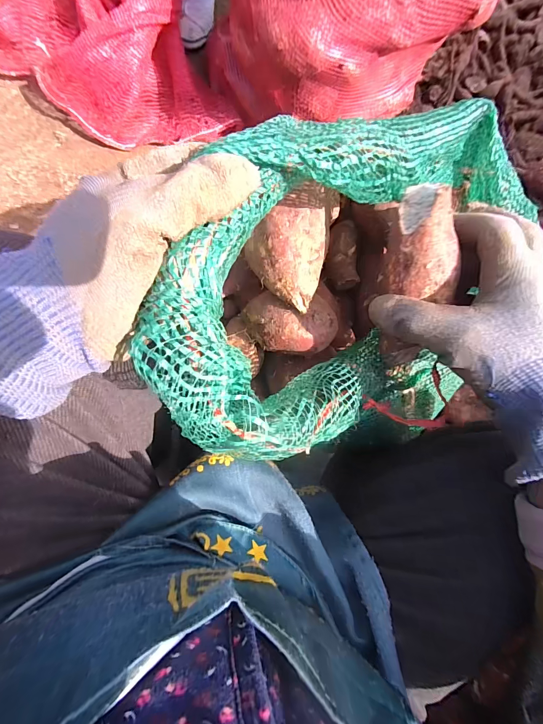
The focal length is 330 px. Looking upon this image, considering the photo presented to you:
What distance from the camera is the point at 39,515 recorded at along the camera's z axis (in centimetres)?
23.7

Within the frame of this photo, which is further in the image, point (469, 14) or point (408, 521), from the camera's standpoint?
point (469, 14)

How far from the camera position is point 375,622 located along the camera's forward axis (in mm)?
267

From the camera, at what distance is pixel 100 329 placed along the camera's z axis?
0.148 meters

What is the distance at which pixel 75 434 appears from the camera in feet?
0.749

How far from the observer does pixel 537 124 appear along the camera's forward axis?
0.713 meters

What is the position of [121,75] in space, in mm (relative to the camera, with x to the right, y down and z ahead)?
(-252, -481, 536)

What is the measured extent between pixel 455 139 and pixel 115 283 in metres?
0.251

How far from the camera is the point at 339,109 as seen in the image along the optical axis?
20.53 inches

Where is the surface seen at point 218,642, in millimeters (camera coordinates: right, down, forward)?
(-24, 123, 147)

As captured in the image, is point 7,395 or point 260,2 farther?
point 260,2

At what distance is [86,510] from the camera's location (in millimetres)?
255

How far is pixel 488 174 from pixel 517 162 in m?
0.580

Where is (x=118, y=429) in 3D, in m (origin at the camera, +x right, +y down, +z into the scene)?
(-0.122, 0.052, 0.260)

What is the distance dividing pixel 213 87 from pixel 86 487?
0.757m

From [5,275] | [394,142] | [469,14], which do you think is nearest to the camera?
[5,275]

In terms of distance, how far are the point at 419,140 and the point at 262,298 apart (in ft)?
0.524

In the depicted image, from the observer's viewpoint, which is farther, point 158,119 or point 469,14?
point 158,119

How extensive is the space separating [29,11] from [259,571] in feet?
3.096

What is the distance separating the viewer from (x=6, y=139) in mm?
617

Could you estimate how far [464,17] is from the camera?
1.361ft

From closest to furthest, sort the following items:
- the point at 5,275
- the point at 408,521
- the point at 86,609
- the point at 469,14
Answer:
the point at 5,275, the point at 86,609, the point at 408,521, the point at 469,14

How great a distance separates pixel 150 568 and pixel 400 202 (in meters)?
0.320
